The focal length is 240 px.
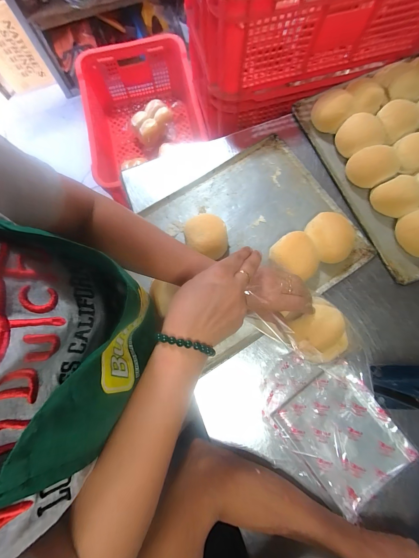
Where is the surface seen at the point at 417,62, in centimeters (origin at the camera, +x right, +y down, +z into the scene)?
(46.0, -47.9, 53.9)

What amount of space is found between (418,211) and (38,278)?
1.993 ft

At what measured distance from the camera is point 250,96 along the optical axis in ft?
1.85

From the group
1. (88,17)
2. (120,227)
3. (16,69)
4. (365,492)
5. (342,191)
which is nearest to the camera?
(120,227)

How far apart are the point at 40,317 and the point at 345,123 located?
2.059ft

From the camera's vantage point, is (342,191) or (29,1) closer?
(342,191)

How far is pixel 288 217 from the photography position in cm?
49.7

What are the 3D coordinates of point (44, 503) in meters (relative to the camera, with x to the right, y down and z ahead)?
(-0.108, 0.146, 0.159)

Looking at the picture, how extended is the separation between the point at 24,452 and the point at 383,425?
50.8cm

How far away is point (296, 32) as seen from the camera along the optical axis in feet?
1.57

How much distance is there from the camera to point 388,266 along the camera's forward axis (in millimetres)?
476

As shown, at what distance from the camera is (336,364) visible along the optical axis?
1.414ft

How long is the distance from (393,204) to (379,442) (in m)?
0.43

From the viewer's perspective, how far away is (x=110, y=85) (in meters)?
0.91

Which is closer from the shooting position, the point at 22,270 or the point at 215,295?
the point at 22,270

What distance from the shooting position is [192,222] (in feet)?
1.45

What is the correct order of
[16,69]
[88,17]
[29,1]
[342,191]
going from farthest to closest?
[16,69], [88,17], [29,1], [342,191]

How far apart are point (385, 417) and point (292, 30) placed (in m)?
0.73

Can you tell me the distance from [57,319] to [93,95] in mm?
1017

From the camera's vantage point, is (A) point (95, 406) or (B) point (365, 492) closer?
(A) point (95, 406)

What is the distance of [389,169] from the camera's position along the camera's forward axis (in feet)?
1.56

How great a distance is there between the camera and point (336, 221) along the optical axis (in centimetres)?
45.3

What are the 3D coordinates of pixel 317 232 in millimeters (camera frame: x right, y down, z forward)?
(199, -85, 450)
